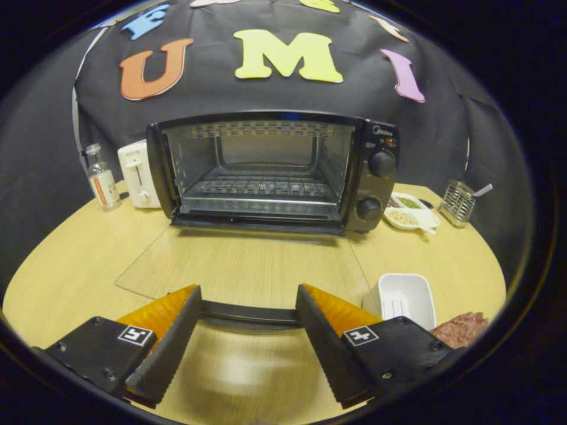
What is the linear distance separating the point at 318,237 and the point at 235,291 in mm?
159

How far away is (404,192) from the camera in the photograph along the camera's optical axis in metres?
0.470

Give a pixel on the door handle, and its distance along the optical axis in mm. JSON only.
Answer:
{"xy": [249, 314], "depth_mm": 135}

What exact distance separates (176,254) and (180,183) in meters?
0.124

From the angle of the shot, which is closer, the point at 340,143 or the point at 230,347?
the point at 230,347

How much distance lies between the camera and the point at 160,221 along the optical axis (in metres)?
0.302

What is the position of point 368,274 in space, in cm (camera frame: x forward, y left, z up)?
(21.9, -11.5, -9.1)

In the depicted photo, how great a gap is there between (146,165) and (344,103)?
1.974 feet

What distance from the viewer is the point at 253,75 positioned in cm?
44.0

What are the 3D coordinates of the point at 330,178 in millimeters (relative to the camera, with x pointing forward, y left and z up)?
(310, -81, 65)

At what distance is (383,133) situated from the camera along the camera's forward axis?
192 mm

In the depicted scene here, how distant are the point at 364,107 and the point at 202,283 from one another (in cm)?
70.9

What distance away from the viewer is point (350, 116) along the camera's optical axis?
194mm

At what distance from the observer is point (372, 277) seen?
21.4 cm

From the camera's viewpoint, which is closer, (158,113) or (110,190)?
(110,190)

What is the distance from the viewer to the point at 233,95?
467 millimetres

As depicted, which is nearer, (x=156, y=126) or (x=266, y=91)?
(x=156, y=126)

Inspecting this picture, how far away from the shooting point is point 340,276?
21.8 cm
